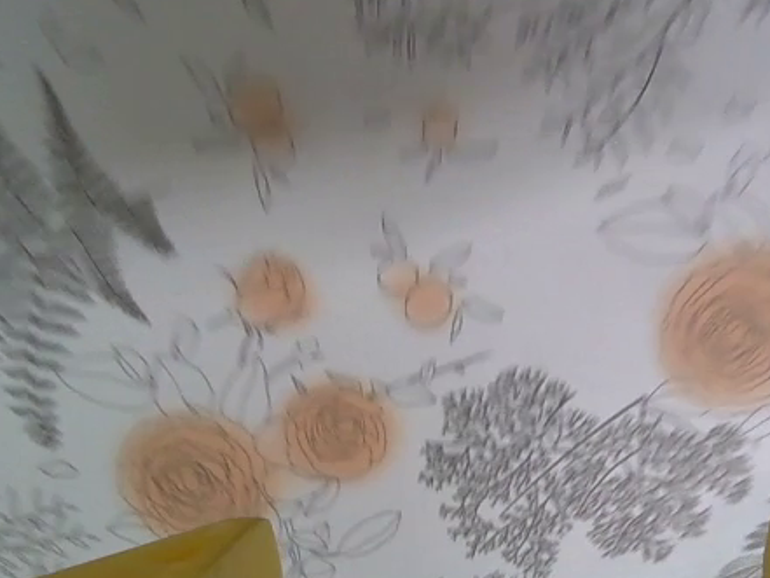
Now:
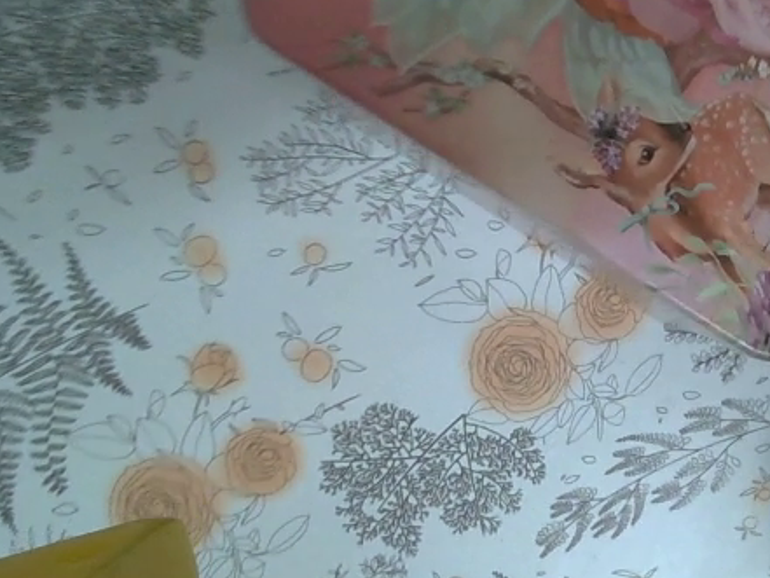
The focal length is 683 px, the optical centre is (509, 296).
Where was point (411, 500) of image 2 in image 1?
[549, 507]
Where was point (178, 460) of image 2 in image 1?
[218, 419]
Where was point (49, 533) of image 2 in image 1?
[38, 499]
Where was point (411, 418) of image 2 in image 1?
[564, 394]
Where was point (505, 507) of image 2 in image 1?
[682, 529]
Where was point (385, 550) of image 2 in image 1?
[504, 568]
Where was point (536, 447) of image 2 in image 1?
[743, 454]
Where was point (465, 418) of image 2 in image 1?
[645, 402]
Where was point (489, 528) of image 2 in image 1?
[655, 554]
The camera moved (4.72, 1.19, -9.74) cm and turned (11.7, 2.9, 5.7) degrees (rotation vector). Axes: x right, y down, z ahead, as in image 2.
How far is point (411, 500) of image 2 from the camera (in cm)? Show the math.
In image 1: (549, 507)
Lens distortion: small
Corrected for the turn = (549, 507) rotated by (-11.7, -2.9, -5.7) degrees = (546, 668)
Disparity in y = 668 - 500 = 168 px
Pixels from centre = 668 - 296 = 372 px
Depth = (focal length × move down - pixels from centre × move ahead) / disparity = (683 × 1.19 - 372 × (-9.74)) / 168 = (812.77 - (-3623.28)) / 168 = 4436.05 / 168 = 26.4 cm
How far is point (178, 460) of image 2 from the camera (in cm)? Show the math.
In image 1: (218, 419)
Lens distortion: small
Corrected for the turn = (218, 419) rotated by (-11.7, -2.9, -5.7) degrees = (177, 609)
Disparity in y = 609 - 460 = 149 px
Pixels from centre = 609 - 296 = 313 px
Depth = (focal length × move down - pixels from centre × move ahead) / disparity = (683 × 1.19 - 313 × (-9.74)) / 149 = (812.77 - (-3048.62)) / 149 = 3861.39 / 149 = 25.9 cm
